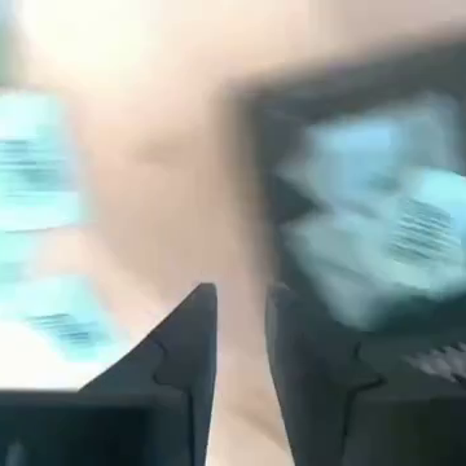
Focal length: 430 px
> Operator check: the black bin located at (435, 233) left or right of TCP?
right
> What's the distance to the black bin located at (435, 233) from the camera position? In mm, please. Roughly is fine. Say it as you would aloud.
one hundred ninety-seven millimetres
